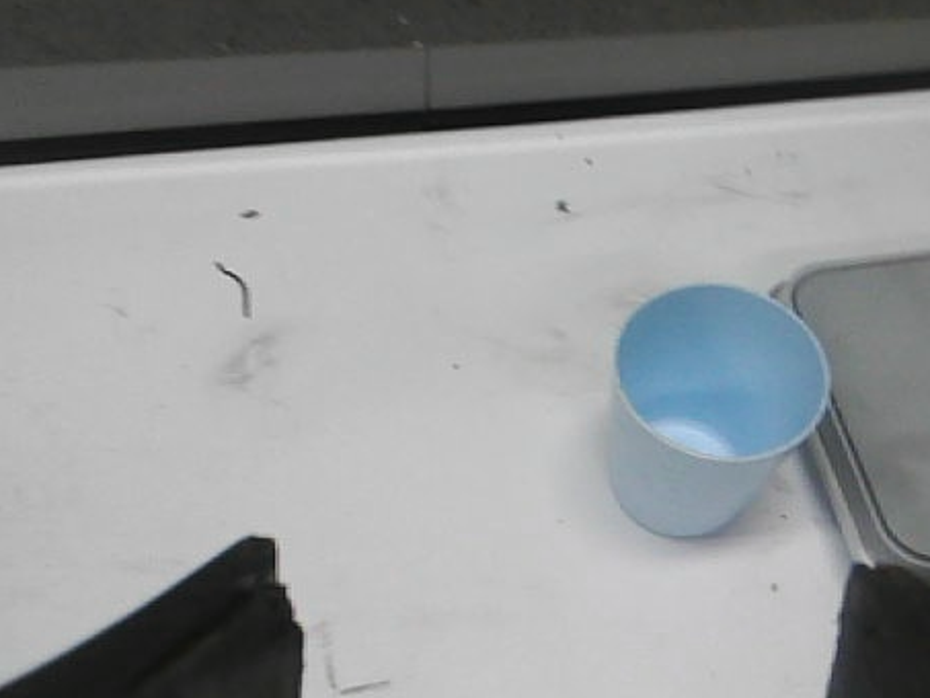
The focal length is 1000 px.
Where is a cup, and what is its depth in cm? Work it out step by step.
Position in the image: (721, 374)
Endpoints: (709, 532), (729, 286)
Span in the image = √((729 − 709)² + (532 − 286)²) = 247 px
Actual span ≈ 9.5 cm
Depth = focal length × actual span ÷ span in the image = 1000 × 9.5 ÷ 247 = 38.5 cm
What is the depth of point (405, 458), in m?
0.409
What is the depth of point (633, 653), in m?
0.373
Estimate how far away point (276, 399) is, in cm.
41.8
